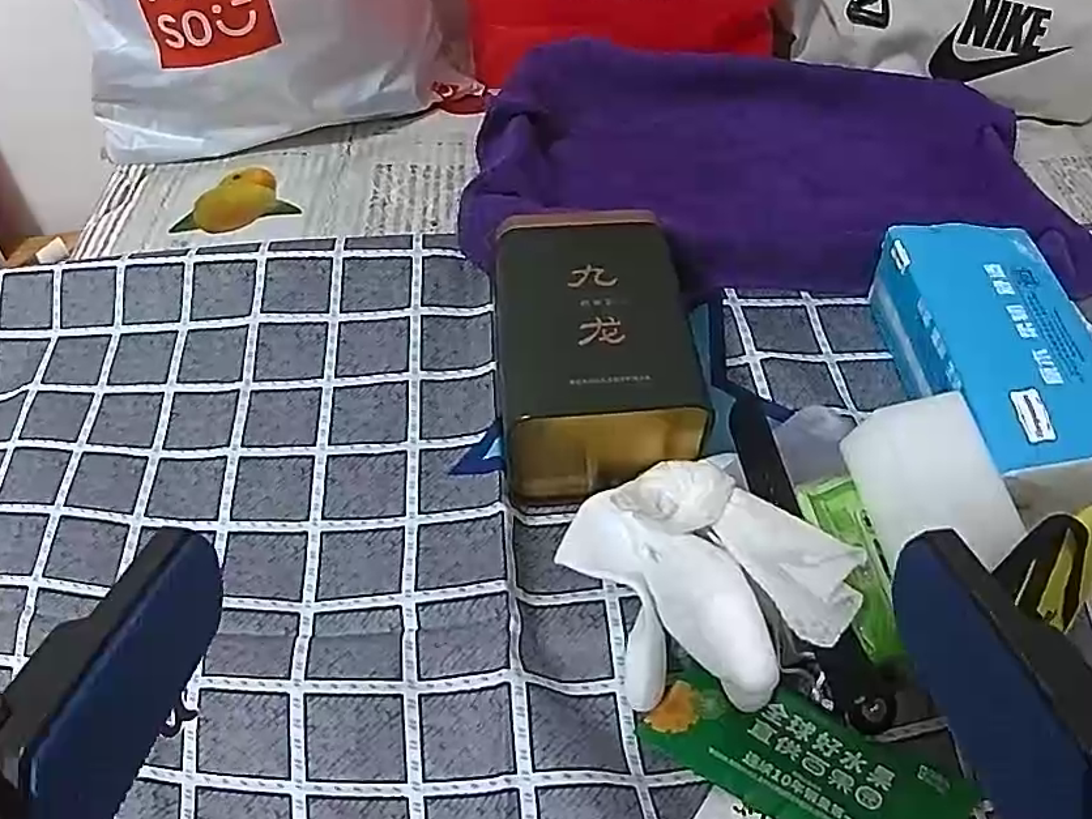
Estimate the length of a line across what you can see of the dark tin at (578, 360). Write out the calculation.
Real size ≈ 8.0 cm
Edge pixels: (495, 366), (697, 353)
Apparent size = √((697 - 495)² + (366 - 353)²) = 202 px
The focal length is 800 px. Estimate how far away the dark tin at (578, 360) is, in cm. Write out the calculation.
Distance from the camera = focal length · real size / apparent size = 800 · 8.0 / 202 = 31.7 cm
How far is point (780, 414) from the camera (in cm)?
35.9
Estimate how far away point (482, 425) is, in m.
0.358
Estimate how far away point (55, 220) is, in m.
0.766
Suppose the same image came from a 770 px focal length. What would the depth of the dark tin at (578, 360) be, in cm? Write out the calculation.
Distance from the camera = focal length · real size / apparent size = 770 · 8.0 / 202 = 30.5 cm
